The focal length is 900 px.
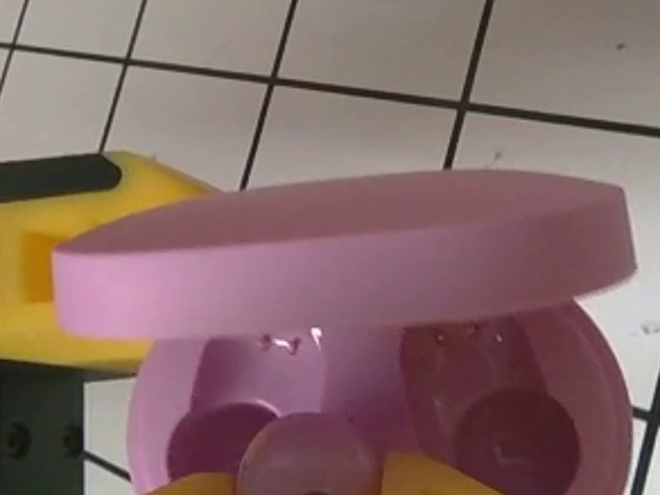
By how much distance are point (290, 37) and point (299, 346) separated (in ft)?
1.090

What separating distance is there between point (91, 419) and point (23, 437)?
0.292 m

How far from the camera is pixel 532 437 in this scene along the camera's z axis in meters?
0.104

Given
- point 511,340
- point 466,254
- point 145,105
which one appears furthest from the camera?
point 145,105

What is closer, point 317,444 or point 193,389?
point 317,444

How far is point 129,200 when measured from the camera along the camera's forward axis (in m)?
0.123

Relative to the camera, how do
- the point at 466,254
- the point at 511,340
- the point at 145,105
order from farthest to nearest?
the point at 145,105, the point at 511,340, the point at 466,254

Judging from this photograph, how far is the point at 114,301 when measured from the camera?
8.1 cm

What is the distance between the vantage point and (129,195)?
12.3cm

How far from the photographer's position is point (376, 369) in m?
0.106

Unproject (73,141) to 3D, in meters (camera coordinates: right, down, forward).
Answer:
(-0.142, -0.059, 0.486)

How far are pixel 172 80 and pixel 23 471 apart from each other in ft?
1.052

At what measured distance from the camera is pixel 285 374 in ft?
0.363

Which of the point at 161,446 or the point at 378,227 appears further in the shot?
the point at 161,446

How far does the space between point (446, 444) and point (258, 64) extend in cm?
34.6

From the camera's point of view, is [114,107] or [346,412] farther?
[114,107]

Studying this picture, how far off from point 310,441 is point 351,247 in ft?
0.072

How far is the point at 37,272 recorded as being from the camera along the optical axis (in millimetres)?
123

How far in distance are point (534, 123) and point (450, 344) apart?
26.6 centimetres

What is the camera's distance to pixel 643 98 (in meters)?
0.336

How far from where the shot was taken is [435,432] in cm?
10.5

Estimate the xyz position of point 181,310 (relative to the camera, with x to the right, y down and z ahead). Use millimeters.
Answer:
(-13, 5, 78)

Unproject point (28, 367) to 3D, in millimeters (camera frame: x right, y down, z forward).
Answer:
(-56, 22, 164)
